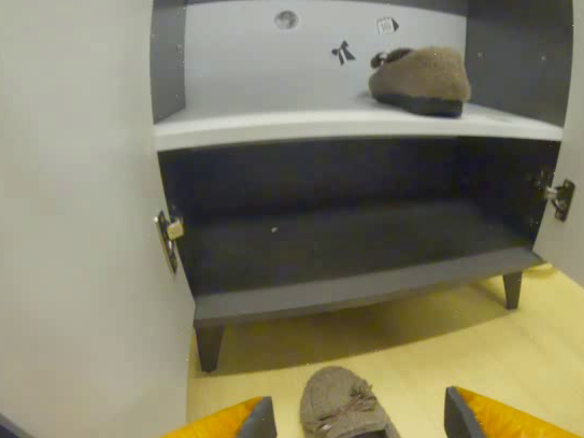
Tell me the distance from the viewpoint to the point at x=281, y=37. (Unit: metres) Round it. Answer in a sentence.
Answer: The estimated depth of the point at x=281, y=37 from the camera is 0.45 m.
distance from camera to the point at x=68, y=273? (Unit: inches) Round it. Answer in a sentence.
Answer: Relative to the camera, the point at x=68, y=273 sits at a depth of 5 in.
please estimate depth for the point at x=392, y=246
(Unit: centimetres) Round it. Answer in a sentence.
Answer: The estimated depth of the point at x=392, y=246 from the camera is 47 cm.
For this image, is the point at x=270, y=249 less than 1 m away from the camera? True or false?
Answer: True
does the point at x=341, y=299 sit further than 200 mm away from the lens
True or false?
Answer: True
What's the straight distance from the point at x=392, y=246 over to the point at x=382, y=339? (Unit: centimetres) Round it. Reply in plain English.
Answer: Straight-line distance, the point at x=392, y=246 to the point at x=382, y=339: 15 cm.
